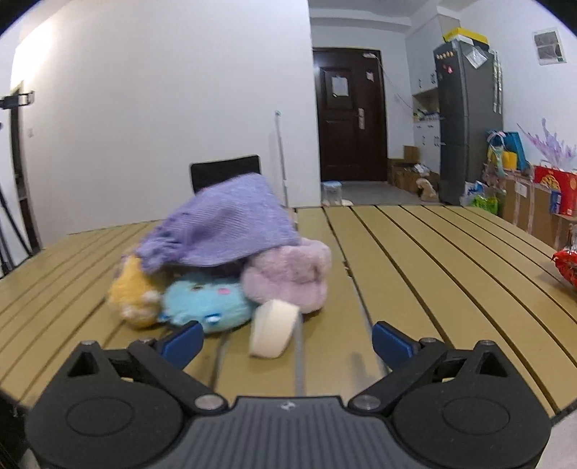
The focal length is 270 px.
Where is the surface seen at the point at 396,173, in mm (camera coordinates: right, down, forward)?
(1508, -1233, 3444)

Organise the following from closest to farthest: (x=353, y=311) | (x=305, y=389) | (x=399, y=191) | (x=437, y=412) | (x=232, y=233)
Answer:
(x=437, y=412), (x=305, y=389), (x=232, y=233), (x=353, y=311), (x=399, y=191)

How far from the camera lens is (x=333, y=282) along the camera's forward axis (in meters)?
0.282

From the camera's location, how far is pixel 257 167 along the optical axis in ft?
3.987

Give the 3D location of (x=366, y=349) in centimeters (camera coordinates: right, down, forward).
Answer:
(5.6, 6.6, 18.5)

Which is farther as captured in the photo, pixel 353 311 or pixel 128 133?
pixel 128 133

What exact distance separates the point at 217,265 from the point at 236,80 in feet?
5.591

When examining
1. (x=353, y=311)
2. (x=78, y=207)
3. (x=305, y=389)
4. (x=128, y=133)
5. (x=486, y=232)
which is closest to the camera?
(x=305, y=389)

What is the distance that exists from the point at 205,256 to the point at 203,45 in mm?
1875

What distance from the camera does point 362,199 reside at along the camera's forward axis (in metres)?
2.878

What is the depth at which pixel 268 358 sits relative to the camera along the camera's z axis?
0.185 metres

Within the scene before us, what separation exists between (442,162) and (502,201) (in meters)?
0.912

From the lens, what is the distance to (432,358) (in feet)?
0.243

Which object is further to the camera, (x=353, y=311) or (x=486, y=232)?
(x=486, y=232)

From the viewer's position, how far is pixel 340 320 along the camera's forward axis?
0.220 m

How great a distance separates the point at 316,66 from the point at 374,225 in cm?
387.8

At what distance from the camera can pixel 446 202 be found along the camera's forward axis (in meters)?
2.482

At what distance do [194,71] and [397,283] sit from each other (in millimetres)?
1847

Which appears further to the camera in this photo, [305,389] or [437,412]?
[305,389]

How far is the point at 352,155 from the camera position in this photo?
3.663 m

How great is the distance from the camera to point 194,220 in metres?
0.198

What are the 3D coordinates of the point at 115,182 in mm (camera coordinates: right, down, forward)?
(-1336, -599, 1676)

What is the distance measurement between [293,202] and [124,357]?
5.634ft
